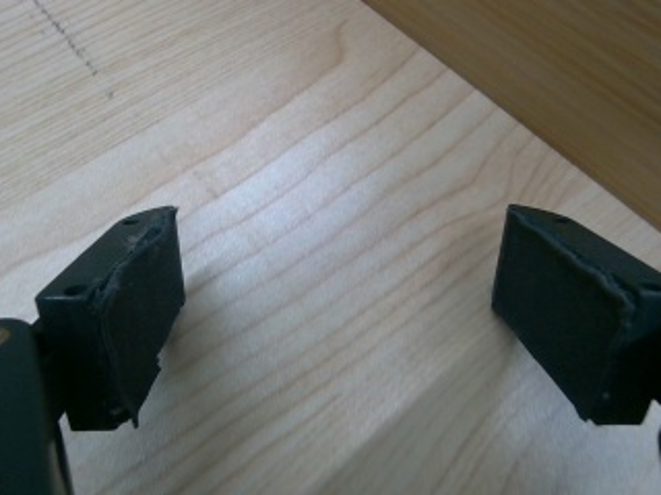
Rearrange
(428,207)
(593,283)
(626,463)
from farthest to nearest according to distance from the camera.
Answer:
(428,207), (626,463), (593,283)

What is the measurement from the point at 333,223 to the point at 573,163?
6.7cm

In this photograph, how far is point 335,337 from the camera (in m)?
0.10

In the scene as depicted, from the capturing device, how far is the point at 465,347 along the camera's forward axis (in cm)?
9.9

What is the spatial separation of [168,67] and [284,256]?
0.232 feet

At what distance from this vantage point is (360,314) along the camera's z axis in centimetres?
10.1

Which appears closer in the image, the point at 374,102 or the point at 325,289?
the point at 325,289

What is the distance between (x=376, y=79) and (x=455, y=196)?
43 mm

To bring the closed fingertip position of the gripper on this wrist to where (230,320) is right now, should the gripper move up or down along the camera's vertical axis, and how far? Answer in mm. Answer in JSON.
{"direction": "down", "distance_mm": 21}

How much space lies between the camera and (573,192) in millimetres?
118

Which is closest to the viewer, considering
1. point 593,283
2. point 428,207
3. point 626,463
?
point 593,283

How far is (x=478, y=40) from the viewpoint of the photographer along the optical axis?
121 mm

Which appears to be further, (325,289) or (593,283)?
(325,289)

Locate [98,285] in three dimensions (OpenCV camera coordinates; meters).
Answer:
(-0.032, 0.005, 0.061)

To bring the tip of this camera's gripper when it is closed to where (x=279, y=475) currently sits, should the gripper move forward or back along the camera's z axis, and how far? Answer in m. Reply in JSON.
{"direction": "back", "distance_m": 0.021}

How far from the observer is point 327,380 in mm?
94

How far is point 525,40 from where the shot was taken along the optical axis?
4.35 inches

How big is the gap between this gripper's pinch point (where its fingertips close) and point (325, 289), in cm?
1.5

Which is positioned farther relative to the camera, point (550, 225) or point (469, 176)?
point (469, 176)

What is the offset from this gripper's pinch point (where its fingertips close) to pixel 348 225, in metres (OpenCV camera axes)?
(0.004, -0.001, 0.003)

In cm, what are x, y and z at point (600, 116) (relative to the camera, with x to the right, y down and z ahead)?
(6.3, -3.1, 10.8)

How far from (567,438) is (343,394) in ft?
0.15

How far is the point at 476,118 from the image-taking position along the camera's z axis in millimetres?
127

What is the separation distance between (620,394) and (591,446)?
0.03 metres

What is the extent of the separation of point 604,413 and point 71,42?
16.3 cm

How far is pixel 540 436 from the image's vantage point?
92 millimetres

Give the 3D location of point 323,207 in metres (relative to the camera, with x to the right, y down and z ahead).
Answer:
(-0.002, -0.010, 0.112)
